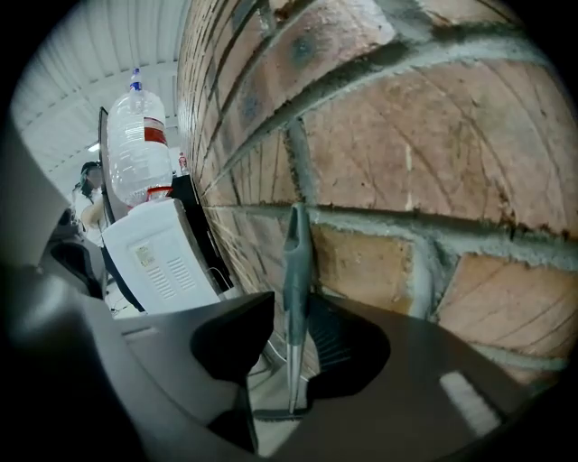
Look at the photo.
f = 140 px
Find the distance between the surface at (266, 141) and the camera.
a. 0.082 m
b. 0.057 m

a

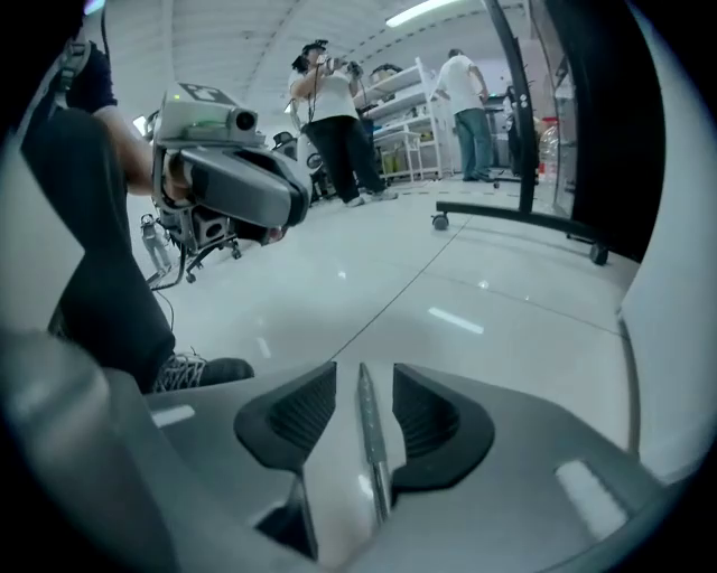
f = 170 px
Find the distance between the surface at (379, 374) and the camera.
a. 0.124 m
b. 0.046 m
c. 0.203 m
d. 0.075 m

c

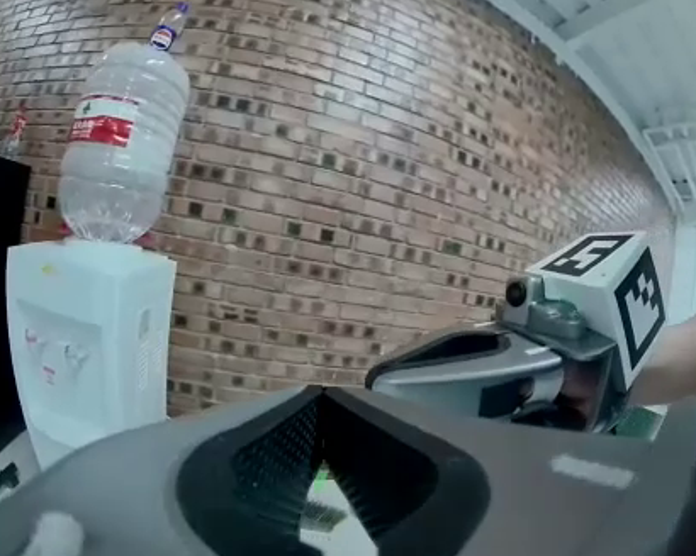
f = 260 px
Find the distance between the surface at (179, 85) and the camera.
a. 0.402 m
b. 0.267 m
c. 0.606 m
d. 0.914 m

a

